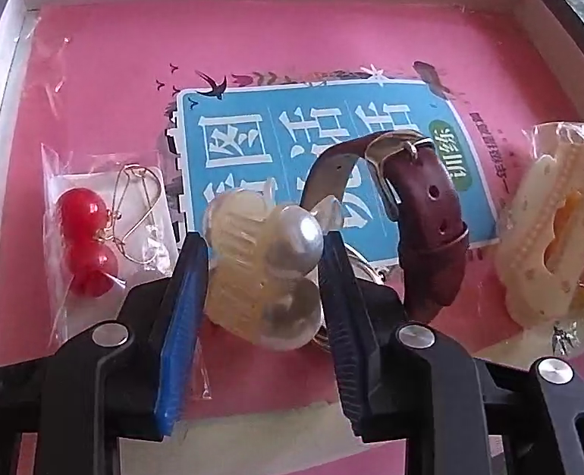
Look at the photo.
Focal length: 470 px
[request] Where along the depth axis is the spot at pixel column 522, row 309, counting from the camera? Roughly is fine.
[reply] 6 inches
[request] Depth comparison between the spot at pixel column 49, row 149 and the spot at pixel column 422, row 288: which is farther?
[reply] the spot at pixel column 49, row 149
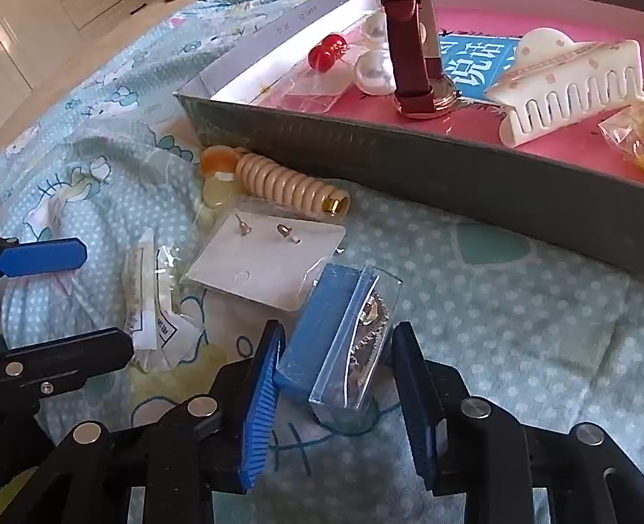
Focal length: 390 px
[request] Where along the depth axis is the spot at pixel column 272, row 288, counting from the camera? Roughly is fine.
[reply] 5 inches
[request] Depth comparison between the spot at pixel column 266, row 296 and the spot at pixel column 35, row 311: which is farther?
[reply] the spot at pixel column 35, row 311
